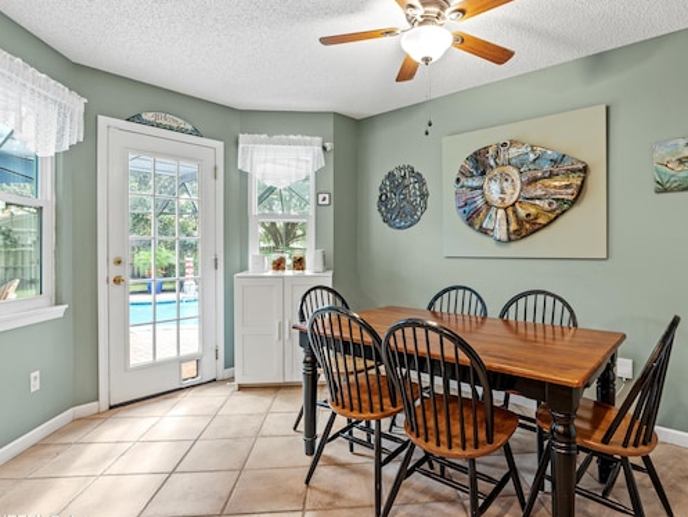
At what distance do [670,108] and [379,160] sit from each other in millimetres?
2302

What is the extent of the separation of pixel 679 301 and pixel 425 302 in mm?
1833

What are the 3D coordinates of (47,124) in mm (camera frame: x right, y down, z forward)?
(-1800, -828, 2620)

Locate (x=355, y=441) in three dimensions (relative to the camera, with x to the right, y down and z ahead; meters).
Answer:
(0.07, 1.00, 2.19)

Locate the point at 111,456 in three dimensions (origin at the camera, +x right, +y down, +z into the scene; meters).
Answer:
(-1.32, 1.14, 2.45)

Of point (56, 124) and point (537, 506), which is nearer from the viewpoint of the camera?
point (537, 506)

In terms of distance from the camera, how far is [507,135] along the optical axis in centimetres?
292

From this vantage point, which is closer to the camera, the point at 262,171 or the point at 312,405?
the point at 312,405

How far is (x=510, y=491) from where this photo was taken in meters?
1.90

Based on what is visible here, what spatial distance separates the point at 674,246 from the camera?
2.22m

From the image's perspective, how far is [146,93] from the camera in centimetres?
330

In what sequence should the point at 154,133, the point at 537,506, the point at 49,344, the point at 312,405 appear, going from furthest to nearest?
the point at 154,133
the point at 49,344
the point at 312,405
the point at 537,506

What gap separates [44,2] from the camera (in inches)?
89.2

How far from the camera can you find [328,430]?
210 cm

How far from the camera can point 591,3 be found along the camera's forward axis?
6.48 feet

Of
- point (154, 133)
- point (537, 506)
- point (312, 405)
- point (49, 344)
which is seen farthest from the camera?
point (154, 133)

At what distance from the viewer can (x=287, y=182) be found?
376 cm

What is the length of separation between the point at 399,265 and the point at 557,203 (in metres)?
1.50

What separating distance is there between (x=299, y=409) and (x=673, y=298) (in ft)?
8.56

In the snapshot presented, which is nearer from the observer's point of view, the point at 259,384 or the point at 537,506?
the point at 537,506

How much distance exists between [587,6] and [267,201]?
2.86 metres

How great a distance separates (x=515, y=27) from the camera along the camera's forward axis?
7.36ft

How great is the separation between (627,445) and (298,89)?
314 cm
